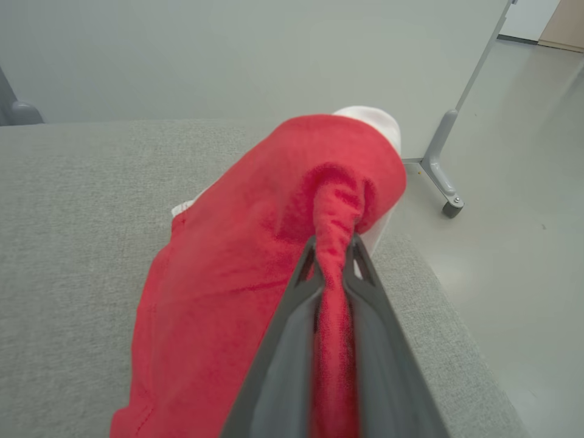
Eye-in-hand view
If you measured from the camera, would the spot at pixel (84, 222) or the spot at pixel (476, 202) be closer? the spot at pixel (84, 222)
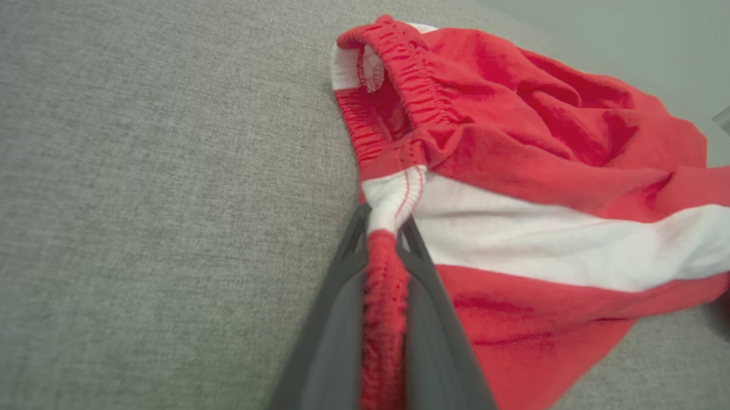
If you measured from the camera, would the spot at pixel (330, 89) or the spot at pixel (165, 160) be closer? the spot at pixel (165, 160)
